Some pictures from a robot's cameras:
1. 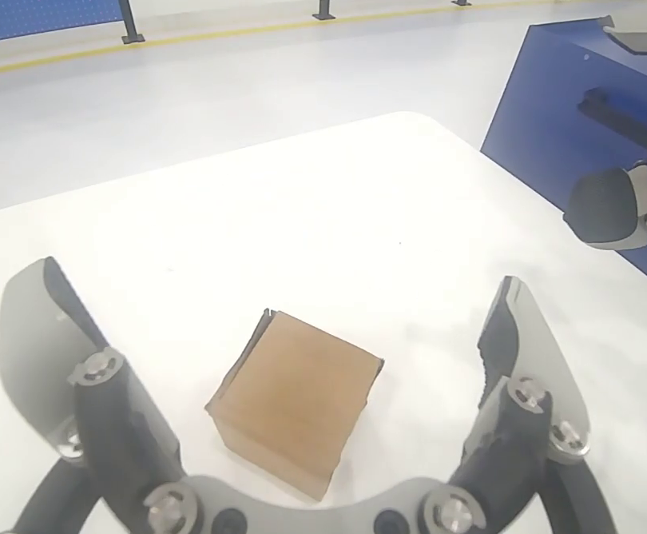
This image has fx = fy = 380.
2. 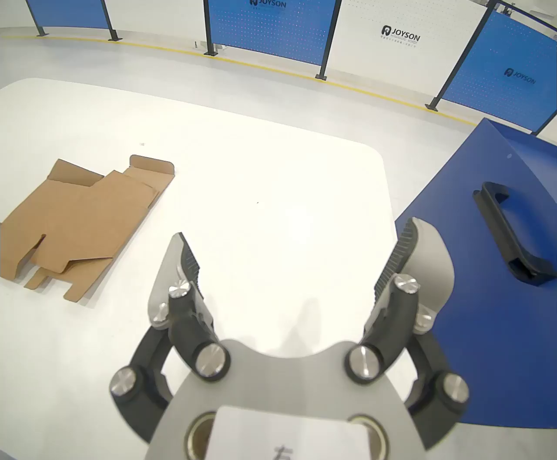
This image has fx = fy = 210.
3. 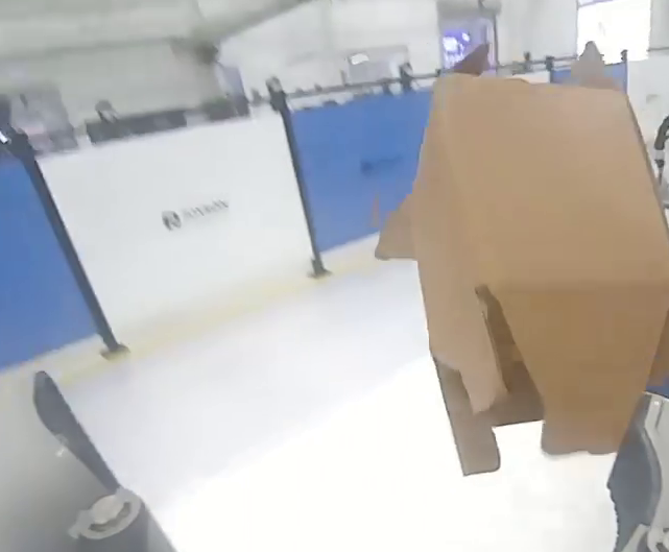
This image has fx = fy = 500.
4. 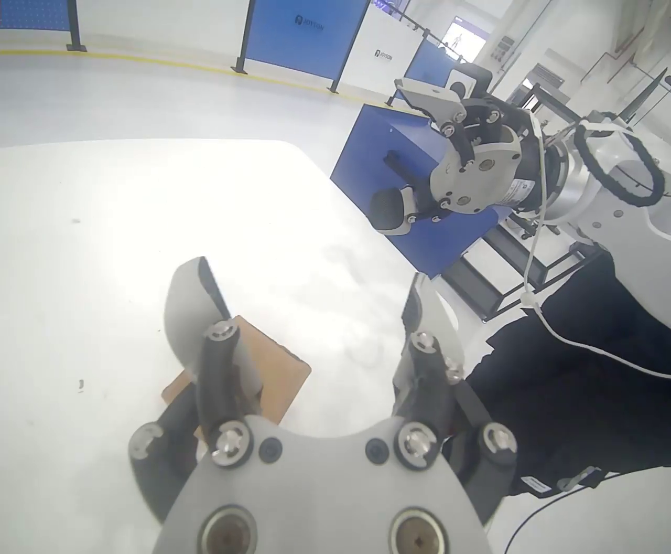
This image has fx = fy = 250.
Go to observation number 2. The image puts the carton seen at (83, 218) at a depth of 260 mm.
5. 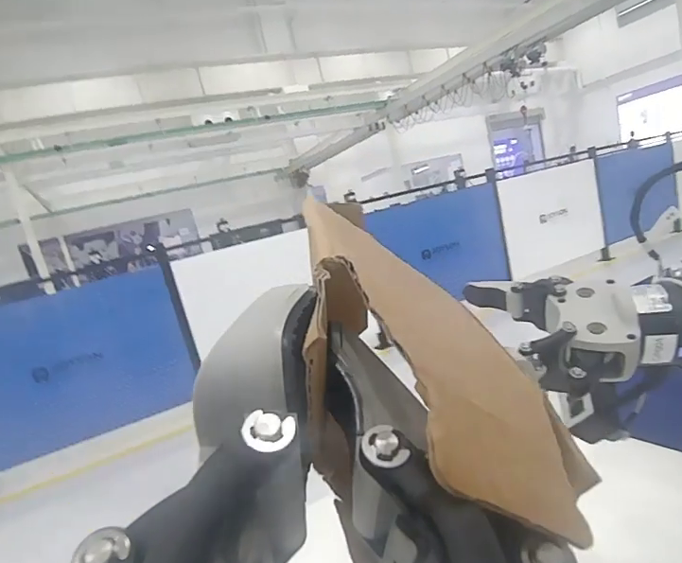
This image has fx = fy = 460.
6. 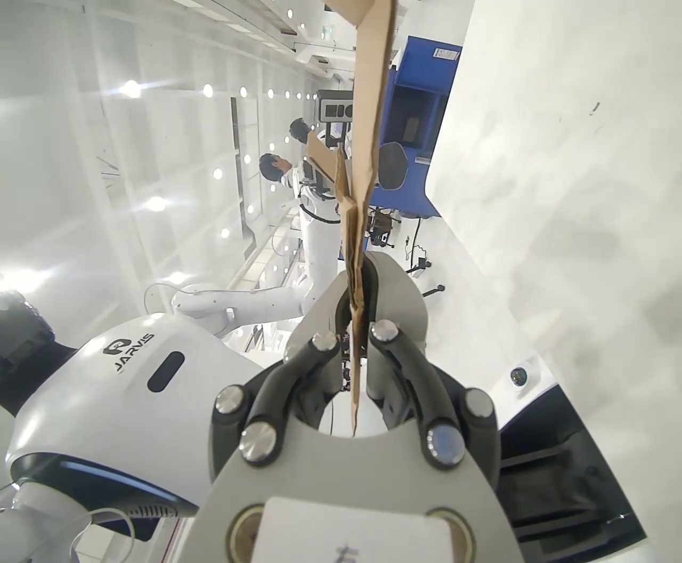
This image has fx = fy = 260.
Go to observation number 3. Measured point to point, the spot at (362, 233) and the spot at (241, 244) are 945 mm apart.
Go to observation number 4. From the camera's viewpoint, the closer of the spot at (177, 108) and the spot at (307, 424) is the spot at (307, 424).
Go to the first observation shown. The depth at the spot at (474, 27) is 3051 mm.
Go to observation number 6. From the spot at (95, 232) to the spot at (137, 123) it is 1539 mm.
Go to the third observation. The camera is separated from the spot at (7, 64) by 5135 mm.
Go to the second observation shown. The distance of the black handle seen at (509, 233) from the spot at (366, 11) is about 2874 mm.
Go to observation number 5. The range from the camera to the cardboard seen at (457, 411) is 85 mm.
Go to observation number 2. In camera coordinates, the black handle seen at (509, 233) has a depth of 224 mm.
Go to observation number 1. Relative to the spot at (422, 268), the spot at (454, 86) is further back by 1902 mm.
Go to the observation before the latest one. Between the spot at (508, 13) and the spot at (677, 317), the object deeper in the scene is the spot at (508, 13).
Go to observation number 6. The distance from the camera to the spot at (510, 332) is 1175 mm.
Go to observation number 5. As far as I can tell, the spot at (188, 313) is 3038 mm from the camera.
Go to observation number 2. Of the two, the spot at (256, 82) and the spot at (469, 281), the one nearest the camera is the spot at (469, 281).
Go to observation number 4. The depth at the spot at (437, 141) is 693 mm.
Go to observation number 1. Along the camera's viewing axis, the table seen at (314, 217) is 463 mm out.
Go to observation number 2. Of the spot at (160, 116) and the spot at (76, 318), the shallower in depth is the spot at (76, 318).
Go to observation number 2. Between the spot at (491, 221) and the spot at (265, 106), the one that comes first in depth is the spot at (491, 221).
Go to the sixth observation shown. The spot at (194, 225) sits 4387 mm from the camera.
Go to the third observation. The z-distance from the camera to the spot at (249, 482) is 614 mm.
